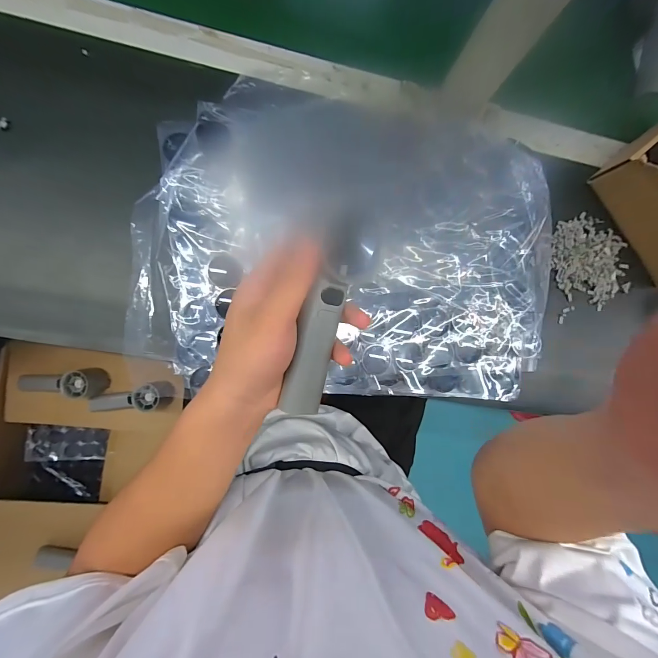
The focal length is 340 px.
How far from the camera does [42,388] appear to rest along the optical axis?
2.295 ft

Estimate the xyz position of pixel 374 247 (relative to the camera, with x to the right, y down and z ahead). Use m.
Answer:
(0.046, -0.082, 0.340)

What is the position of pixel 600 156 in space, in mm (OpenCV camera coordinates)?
(328, -208, 407)

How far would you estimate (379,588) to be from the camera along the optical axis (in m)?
0.214

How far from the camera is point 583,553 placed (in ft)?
0.741

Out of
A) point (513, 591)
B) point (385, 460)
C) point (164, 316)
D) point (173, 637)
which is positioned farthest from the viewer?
point (385, 460)

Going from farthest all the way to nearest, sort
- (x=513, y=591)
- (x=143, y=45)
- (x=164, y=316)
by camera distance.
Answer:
(x=143, y=45) > (x=164, y=316) > (x=513, y=591)

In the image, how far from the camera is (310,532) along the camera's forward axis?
0.259m

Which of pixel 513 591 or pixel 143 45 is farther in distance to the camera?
pixel 143 45

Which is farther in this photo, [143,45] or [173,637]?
[143,45]

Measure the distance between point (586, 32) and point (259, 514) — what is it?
75.7cm

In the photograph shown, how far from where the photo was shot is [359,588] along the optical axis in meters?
0.211

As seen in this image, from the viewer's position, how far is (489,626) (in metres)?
0.195

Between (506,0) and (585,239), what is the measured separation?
0.848 ft

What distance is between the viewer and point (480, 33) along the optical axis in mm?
303

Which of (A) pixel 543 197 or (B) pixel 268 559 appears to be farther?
(A) pixel 543 197

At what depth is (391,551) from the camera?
254 millimetres

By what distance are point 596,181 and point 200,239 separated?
0.445 meters

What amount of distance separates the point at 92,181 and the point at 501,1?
0.438m

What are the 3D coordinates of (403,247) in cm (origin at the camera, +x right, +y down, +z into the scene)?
(7.5, -8.3, 34.0)

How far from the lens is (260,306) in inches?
9.10

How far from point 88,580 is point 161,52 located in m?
0.482

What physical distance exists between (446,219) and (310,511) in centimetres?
30.4
